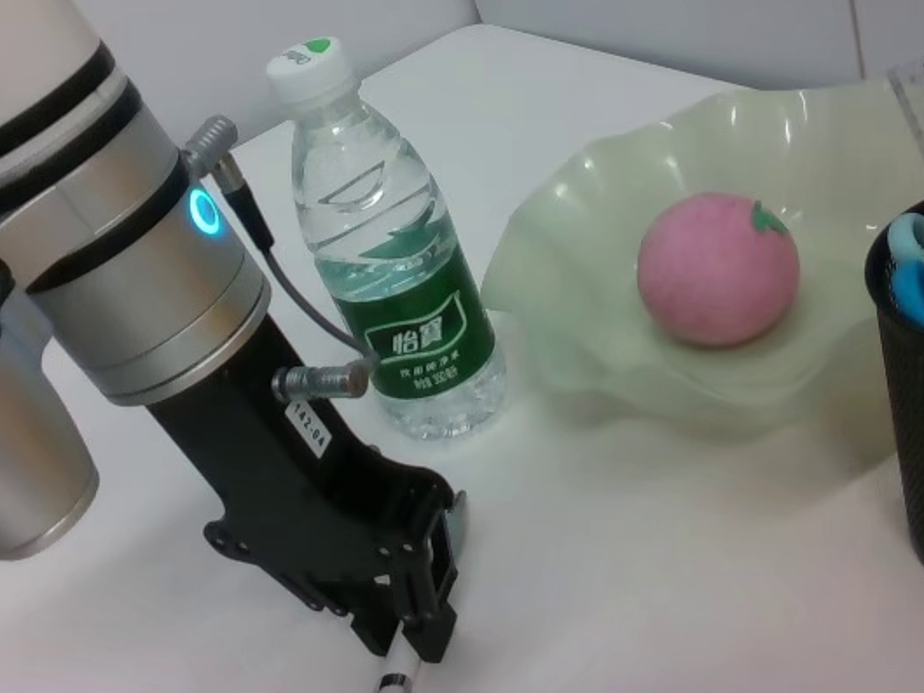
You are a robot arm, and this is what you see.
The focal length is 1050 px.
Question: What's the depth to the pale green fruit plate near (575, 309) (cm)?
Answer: 46.9

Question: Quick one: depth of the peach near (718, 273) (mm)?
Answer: 419

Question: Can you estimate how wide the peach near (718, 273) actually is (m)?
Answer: 0.063

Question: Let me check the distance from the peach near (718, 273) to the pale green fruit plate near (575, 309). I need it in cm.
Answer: 7.2

